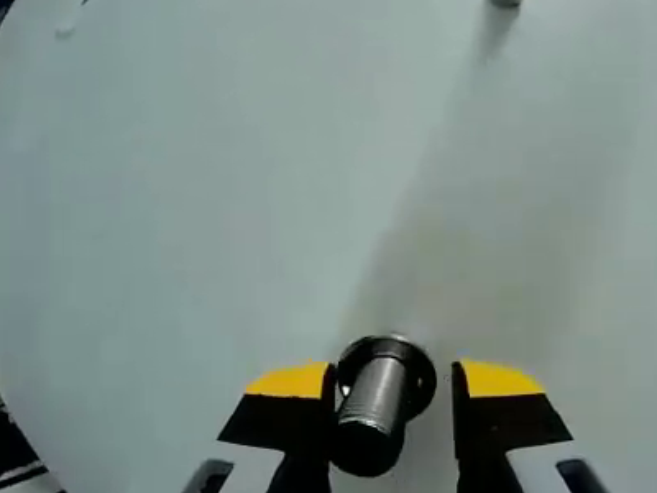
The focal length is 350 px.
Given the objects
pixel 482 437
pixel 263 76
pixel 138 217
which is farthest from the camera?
pixel 138 217

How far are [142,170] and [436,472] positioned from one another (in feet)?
0.72

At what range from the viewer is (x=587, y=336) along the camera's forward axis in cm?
11.7

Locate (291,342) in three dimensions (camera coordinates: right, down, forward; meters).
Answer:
(-0.017, 0.043, 0.152)

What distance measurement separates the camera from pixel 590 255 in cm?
11.7

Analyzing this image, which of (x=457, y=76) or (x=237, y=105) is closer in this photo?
(x=457, y=76)

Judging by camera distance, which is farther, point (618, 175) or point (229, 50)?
point (229, 50)

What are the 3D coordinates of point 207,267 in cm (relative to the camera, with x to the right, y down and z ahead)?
(-6.0, 1.1, 16.4)

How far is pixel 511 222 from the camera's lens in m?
0.13

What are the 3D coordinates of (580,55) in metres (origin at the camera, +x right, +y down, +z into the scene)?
(0.117, -0.090, 0.115)

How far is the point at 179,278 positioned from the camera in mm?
169

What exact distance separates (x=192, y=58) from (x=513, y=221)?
0.630 feet

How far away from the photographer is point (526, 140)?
0.408ft

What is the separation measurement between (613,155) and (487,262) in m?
0.08

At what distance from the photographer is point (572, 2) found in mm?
113

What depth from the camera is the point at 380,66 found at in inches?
5.60

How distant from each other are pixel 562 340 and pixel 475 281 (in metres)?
0.05

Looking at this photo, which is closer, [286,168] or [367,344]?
[367,344]

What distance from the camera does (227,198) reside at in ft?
0.53

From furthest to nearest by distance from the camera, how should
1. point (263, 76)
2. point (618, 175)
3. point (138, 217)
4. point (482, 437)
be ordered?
point (138, 217) > point (263, 76) > point (618, 175) > point (482, 437)

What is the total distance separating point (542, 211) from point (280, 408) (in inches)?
4.79

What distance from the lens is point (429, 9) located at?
0.14 m

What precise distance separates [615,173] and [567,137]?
0.094ft
